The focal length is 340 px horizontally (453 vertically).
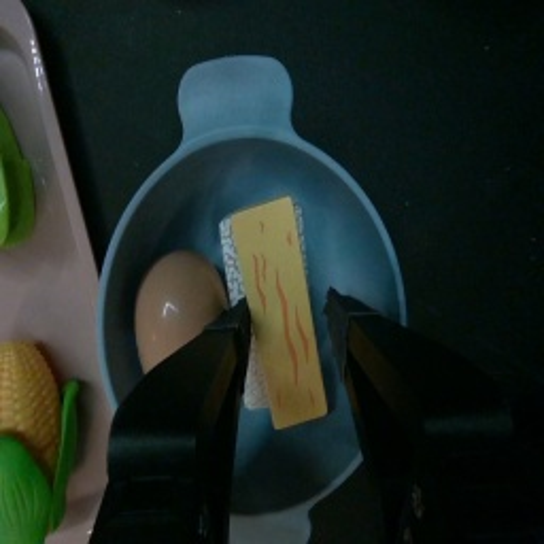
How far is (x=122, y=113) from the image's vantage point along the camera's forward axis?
16.1 centimetres

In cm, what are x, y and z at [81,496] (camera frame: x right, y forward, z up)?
(-11.0, 19.1, -9.7)

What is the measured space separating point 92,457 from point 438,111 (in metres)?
0.230

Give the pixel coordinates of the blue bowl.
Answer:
[256, 451]

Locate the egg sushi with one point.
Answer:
(281, 311)

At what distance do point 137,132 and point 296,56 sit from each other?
81 millimetres

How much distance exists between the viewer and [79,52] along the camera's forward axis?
0.514 ft

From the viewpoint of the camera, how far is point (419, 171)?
0.541 ft

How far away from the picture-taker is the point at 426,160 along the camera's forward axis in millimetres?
164

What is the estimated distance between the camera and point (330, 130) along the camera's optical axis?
0.530ft

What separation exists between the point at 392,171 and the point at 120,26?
0.140 meters

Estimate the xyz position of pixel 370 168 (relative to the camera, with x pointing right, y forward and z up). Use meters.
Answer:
(0.049, 0.165, 0.039)

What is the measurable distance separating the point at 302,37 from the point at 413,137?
0.064 m

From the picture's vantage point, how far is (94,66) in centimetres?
15.8

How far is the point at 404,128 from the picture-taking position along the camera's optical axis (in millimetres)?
161

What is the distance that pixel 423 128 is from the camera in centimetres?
16.1
